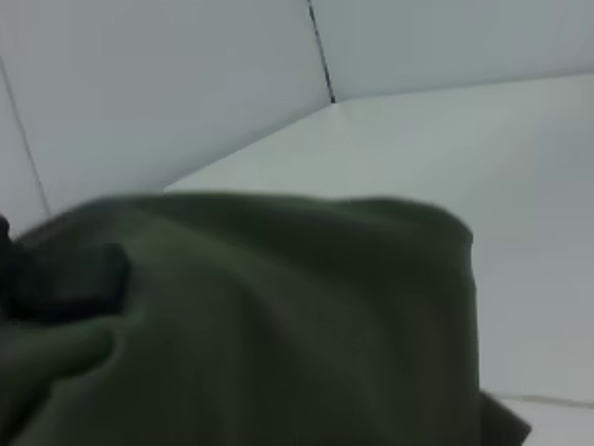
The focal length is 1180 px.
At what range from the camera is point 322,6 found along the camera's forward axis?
1299 millimetres

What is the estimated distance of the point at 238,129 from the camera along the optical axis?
123.9 centimetres

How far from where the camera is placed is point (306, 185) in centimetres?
103.0

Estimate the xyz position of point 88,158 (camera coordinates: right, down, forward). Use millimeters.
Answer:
(-195, -60, 1093)

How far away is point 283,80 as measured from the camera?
128.6 cm

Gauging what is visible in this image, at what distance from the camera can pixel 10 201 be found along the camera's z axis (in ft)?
3.39

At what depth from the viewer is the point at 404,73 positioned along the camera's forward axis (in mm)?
1273

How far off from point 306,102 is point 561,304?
0.72m

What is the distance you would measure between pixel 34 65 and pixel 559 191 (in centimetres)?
48.4

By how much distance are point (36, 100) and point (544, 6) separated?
492mm

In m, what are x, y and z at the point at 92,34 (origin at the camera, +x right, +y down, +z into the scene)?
(-0.191, -0.177, 1.087)

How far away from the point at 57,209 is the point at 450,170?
0.36 meters

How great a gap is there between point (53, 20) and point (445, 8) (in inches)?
15.94

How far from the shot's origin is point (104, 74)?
1100 millimetres

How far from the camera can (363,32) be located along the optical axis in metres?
1.28

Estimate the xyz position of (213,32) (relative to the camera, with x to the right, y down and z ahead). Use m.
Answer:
(-0.086, -0.197, 1.203)

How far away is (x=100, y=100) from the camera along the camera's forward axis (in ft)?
3.60

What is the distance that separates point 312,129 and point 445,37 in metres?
0.17
